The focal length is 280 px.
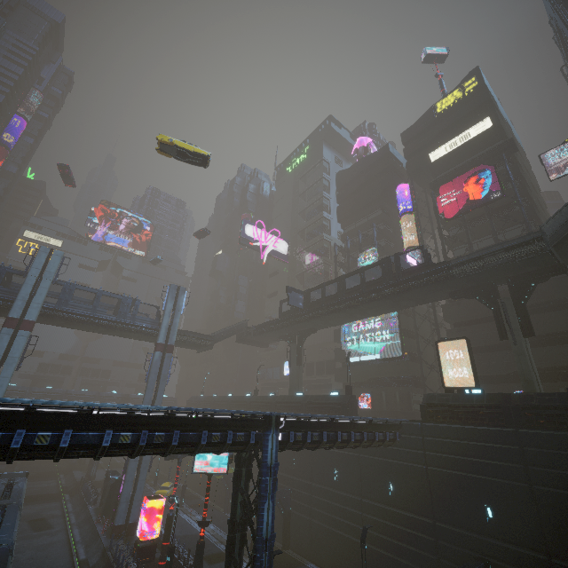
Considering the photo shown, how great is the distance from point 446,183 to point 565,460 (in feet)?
101

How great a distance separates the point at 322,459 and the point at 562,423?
1915 centimetres

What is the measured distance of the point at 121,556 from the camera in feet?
77.9

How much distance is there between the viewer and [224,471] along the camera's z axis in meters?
20.5

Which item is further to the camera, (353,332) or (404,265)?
(353,332)

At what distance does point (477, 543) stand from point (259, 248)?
190ft

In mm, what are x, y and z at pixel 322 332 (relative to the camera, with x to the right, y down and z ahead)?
(7375, 9239, 54250)

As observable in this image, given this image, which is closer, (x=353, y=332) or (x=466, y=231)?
(x=466, y=231)

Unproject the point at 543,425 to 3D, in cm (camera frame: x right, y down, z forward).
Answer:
(1527, 833, 1670)

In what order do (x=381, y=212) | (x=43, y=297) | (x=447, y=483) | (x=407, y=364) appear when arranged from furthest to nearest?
(x=381, y=212) > (x=407, y=364) > (x=43, y=297) > (x=447, y=483)

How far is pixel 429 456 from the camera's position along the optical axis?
20.5 meters

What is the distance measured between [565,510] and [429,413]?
7.96 metres

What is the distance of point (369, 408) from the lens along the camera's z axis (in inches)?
1453

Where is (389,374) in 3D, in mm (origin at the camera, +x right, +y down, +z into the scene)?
(13493, 11671, 36438)

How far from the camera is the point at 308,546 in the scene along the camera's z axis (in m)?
26.3

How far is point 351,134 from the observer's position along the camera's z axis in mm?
79750

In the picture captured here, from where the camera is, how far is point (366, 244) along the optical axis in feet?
155

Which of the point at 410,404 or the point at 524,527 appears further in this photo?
the point at 410,404

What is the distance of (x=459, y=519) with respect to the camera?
18.3 meters

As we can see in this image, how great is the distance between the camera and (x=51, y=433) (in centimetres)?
1015

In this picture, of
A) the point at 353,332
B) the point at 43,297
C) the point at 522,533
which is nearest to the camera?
the point at 522,533

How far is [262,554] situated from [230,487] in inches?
1116

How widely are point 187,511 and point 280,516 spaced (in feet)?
46.1
